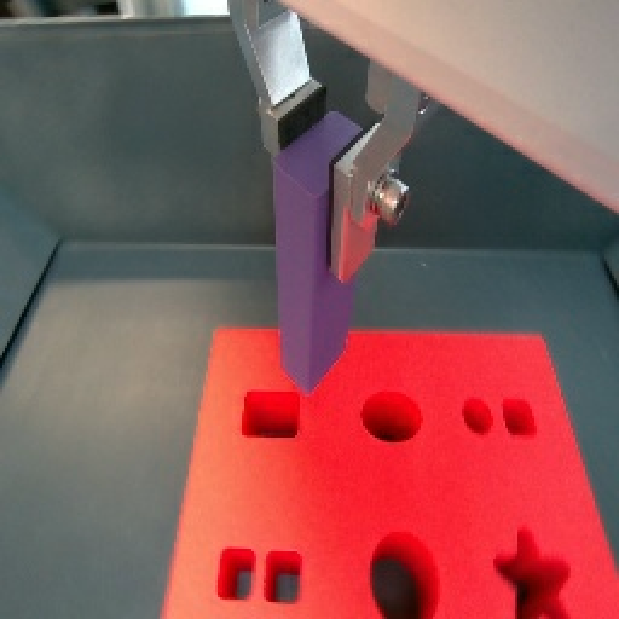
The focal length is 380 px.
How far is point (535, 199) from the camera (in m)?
0.33
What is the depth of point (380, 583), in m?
0.23
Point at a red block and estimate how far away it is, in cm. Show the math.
Location: (455, 460)
Opposite edges: (189, 473), (583, 473)
Apparent size = 583 − 189 = 394 px
Real size ≈ 22.7 cm
Depth = focal length × real size / apparent size = 380 × 22.7 / 394 = 21.9 cm
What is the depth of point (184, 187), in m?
0.35
